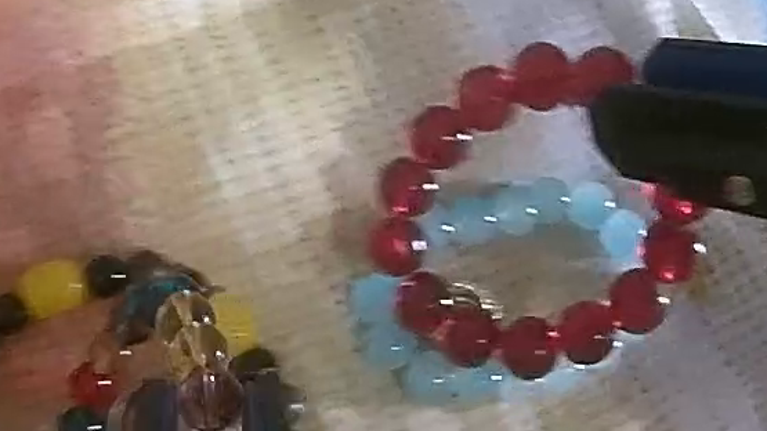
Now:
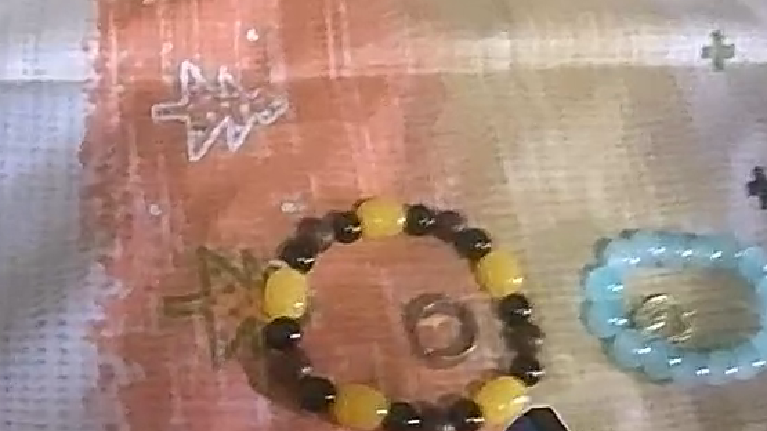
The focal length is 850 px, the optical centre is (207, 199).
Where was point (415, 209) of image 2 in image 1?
[97, 262]
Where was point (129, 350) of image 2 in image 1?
out of view
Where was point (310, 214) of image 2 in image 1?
out of view
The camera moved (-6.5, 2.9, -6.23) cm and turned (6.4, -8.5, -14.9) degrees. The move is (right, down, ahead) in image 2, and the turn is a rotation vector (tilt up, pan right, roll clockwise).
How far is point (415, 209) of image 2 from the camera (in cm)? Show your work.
In image 1: (97, 262)
Lens distortion: small
With the camera's turn undone = (97, 262) rotated by (-6.4, 8.5, 14.9) degrees = (197, 342)
Shift in x = 197 - 415 = -218 px
Pixels from centre = 197 - 207 = -10 px
Depth = (focal length * move right - pixels from centre * move ahead) / shift = (850 * (-6.5) - (-10) * (-6.23)) / (-218) = (-5525 - 62.3) / (-218) = -5587.3 / (-218) = 25.6 cm
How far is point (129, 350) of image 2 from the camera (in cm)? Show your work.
In image 1: out of view, so can't triangulate
Depth ~ 22.3 cm
